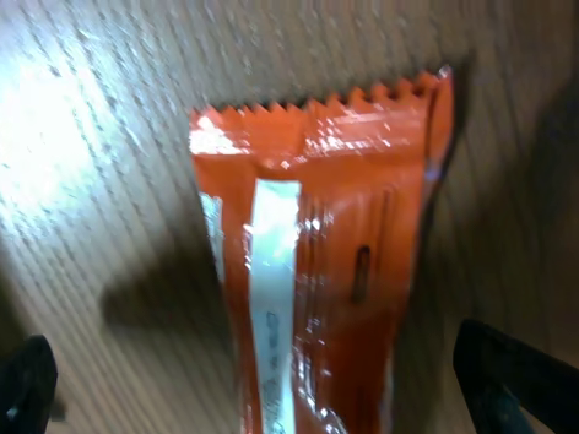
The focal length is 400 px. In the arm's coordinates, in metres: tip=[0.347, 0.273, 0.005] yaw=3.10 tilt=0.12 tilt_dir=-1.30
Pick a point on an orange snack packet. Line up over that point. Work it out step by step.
Orange snack packet: at (328, 265)
Spot straight below the gripper: (243, 364)
Error right in the picture ≈ 0.018 m
Error up in the picture ≈ 0.028 m
Picture right, in the arm's axes = (cos(yaw), sin(yaw)) = (cos(3.10), sin(3.10)) = (-0.999, 0.042)
Picture up, in the arm's axes = (-sin(yaw), cos(yaw)) = (-0.042, -0.999)
Move = error right × picture right + error up × picture up = 0.018 × (-0.999, 0.042) + 0.028 × (-0.042, -0.999) = (-0.019, -0.027) m
Goal = tip + move = (0.347, 0.273) + (-0.019, -0.027) = (0.328, 0.246) m
Length of the move = √((-0.019)² + (-0.027)²) = 0.033 m
Already lined up (within 0.02 m)? 0.033 ≥ 0.02, so no
